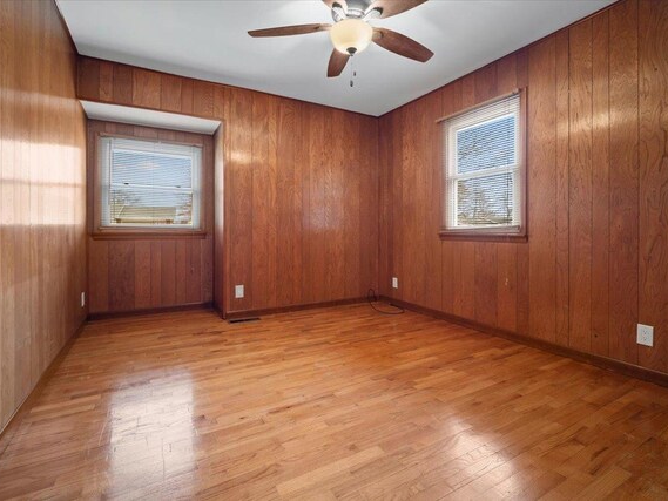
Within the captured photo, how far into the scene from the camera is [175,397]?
74.2 inches

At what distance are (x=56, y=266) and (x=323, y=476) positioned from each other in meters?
2.31

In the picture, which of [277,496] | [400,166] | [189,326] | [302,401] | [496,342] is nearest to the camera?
[277,496]

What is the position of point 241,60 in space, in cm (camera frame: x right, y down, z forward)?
(-83, -171, 298)

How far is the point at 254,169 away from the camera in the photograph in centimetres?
367

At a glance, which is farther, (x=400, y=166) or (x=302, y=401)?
(x=400, y=166)

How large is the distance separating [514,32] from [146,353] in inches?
146

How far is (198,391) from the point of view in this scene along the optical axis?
6.42 feet

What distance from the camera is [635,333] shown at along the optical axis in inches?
81.6

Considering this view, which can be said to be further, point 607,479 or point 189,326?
point 189,326

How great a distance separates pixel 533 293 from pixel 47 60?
378cm

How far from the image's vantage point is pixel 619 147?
83.4 inches

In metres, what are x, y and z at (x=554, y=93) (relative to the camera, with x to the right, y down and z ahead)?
(1.69, -1.20, 2.48)

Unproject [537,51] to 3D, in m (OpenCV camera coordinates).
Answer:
(1.62, -1.59, 2.59)

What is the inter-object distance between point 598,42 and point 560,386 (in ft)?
7.56

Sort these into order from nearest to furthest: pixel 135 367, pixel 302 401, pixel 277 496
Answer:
pixel 277 496
pixel 302 401
pixel 135 367

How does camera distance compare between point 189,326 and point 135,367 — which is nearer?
point 135,367

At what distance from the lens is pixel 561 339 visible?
8.08 ft

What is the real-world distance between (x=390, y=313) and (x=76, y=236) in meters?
3.15

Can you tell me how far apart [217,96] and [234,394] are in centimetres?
296

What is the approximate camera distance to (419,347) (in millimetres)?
2652

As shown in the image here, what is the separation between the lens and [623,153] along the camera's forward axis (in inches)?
82.5

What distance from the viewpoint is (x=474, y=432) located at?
1.51 metres
